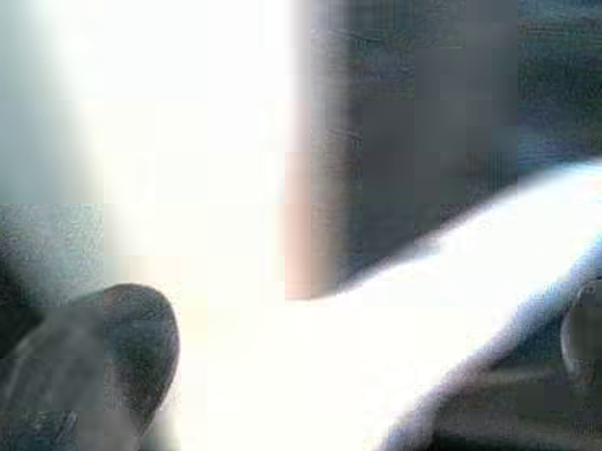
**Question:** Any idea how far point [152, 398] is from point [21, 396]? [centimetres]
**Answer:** About 3 cm, straight-line.

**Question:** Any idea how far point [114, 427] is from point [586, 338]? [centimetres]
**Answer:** About 7 cm, straight-line.

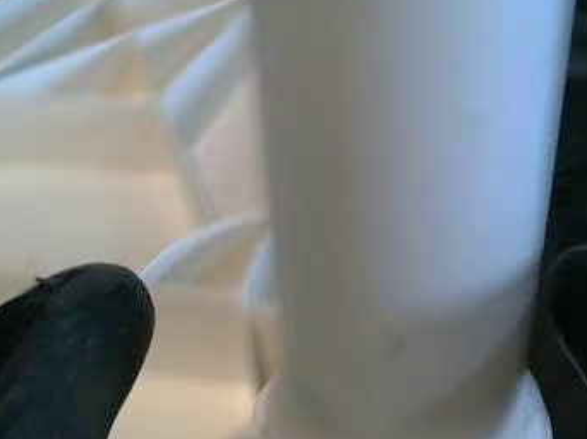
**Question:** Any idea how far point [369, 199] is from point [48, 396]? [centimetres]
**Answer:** About 4 cm, straight-line.

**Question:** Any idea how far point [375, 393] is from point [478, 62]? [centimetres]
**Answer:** About 4 cm, straight-line.

